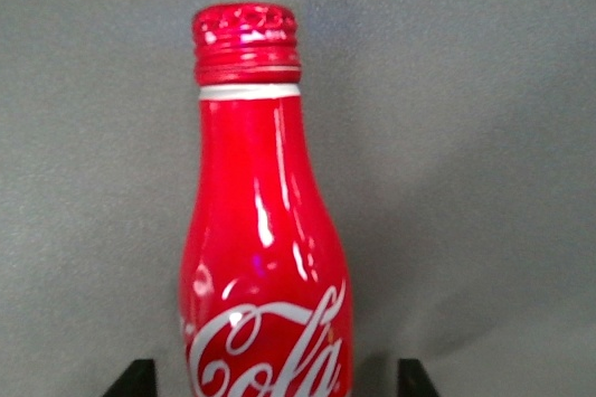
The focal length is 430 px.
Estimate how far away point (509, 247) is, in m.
0.156
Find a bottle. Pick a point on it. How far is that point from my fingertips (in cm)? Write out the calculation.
Where the fingertips would meet: pixel (272, 368), depth ~ 15.5 cm
Bottle: pixel (265, 284), depth ~ 10.5 cm
Forward = object depth - fingertip depth = 10.5 - 15.5 = -5.0 cm
Right of the fingertips ~ 0.2 cm
Down from the fingertips ~ -3.8 cm
Distance = sqrt(forward**2 + right**2 + down**2) = sqrt((-5.0)**2 + 0.2**2 + (-3.8)**2) = 6.3 cm
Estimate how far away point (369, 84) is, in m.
0.140
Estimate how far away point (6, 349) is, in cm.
16.3
